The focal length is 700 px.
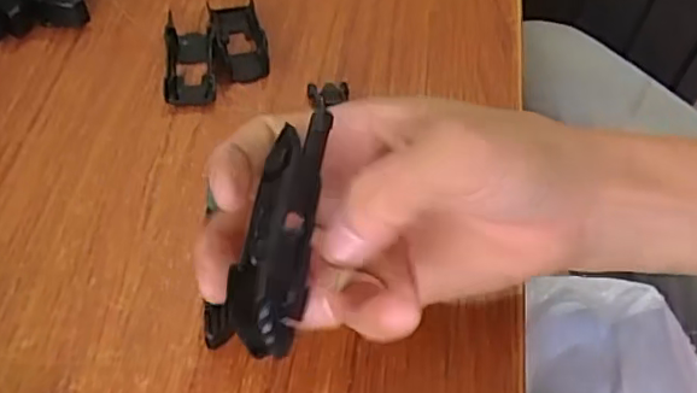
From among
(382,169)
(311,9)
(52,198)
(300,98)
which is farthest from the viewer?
(311,9)

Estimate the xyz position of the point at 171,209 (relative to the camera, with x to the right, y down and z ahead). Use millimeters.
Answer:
(-75, 5, 297)

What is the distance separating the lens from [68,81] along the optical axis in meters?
0.337

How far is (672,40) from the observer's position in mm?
1042

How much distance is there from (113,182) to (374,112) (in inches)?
5.39

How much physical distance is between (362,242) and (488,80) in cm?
19.7

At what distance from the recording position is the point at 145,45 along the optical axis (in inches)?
14.15

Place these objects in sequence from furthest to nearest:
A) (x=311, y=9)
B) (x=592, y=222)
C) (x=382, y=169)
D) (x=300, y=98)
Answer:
(x=311, y=9), (x=300, y=98), (x=592, y=222), (x=382, y=169)

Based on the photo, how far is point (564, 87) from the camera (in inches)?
15.62

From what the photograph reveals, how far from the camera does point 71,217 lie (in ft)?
0.954

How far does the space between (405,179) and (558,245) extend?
0.069m

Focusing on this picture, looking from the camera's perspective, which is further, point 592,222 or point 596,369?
point 596,369

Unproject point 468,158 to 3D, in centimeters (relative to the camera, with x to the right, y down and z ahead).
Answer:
(3.4, -1.1, 19.7)

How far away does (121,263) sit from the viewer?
0.279 m

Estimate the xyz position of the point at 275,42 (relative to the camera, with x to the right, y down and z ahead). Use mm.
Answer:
(-38, -79, 361)

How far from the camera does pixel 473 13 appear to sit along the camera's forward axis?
386mm

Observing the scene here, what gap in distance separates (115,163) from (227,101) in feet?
0.200

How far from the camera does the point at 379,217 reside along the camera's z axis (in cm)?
19.6

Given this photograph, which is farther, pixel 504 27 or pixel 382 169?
pixel 504 27

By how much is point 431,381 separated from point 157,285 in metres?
0.112

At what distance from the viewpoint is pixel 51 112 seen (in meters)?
0.324

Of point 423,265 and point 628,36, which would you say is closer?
point 423,265

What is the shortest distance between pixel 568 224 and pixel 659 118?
21.9cm
